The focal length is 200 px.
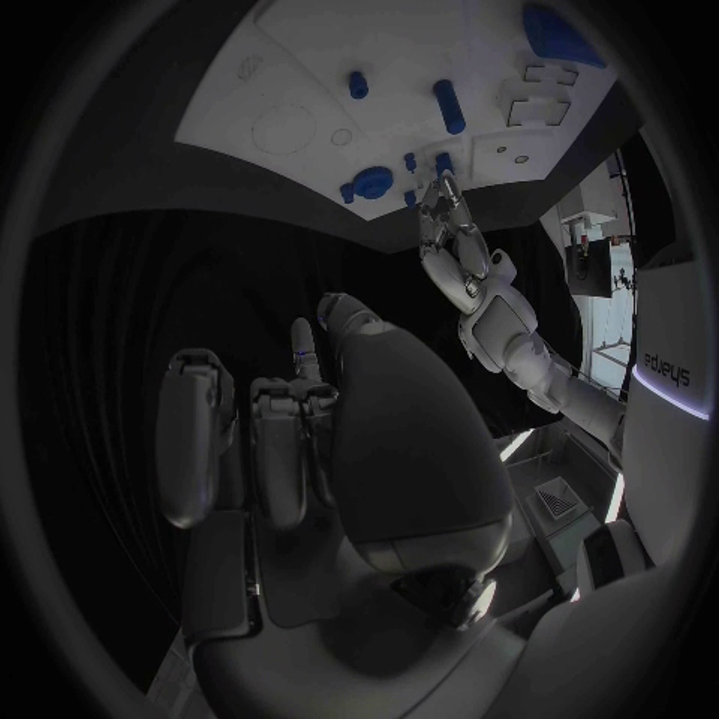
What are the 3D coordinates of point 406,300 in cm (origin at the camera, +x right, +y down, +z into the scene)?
(24.7, -22.5, 93.0)

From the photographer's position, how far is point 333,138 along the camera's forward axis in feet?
0.541

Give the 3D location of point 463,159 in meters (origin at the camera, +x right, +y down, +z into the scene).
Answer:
(0.153, -0.226, 0.205)

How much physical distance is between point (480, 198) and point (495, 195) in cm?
3.6

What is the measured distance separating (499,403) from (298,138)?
1374mm

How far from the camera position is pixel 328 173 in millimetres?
225

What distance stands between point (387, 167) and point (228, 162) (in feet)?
0.679

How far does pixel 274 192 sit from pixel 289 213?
7.4 centimetres

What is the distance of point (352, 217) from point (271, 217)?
17.9cm

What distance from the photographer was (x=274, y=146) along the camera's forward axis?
152 millimetres

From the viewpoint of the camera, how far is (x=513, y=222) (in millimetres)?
478

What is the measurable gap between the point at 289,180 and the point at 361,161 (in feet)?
0.322

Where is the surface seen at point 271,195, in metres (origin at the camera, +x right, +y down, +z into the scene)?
(-0.123, -0.193, 0.243)

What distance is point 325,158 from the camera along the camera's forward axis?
7.61 inches

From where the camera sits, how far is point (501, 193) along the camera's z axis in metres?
0.309

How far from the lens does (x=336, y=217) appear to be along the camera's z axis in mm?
382

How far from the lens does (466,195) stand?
1.081 ft

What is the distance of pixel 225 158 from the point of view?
0.144 meters
